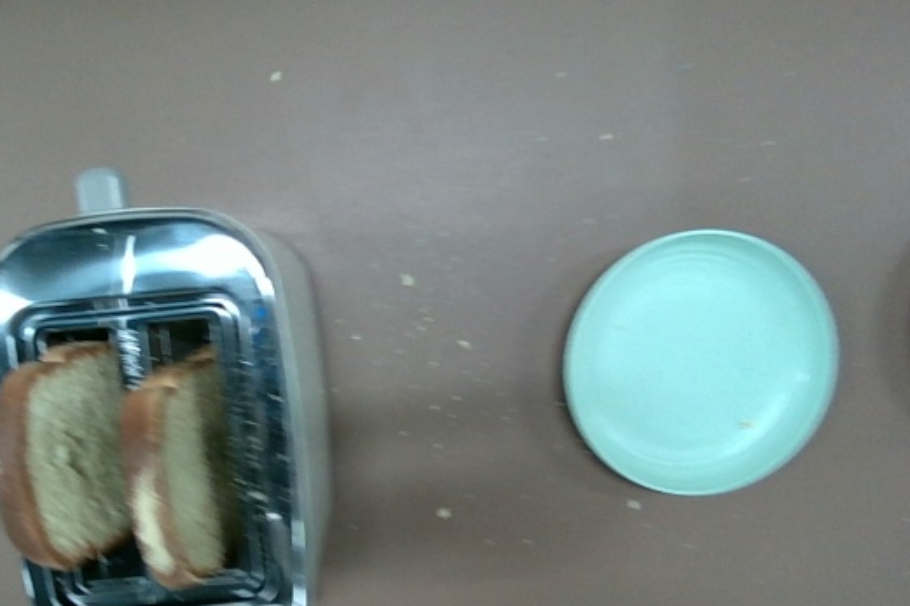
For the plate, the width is 20.2 centimeters.
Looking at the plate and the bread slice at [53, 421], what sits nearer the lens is the bread slice.
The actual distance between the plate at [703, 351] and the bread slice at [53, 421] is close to 44.8 centimeters.
